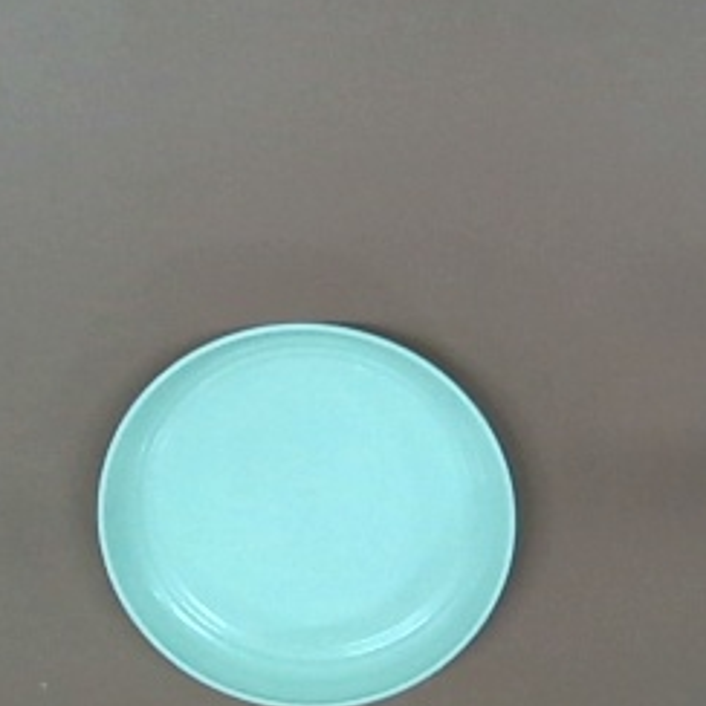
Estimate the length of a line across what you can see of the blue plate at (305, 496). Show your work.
Real size ≈ 19.7 cm
Edge pixels: (99, 516), (513, 516)
Size in the image = 513 − 99 = 414 px
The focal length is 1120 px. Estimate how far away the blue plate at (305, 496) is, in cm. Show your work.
Depth = focal length × real size / size in the image = 1120 × 19.7 / 414 = 53.3 cm
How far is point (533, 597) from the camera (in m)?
0.572
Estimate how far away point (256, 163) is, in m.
0.511
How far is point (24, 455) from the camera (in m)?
0.548
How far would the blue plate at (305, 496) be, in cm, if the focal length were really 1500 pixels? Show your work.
Depth = focal length × real size / size in the image = 1500 × 19.7 / 414 = 71.4 cm
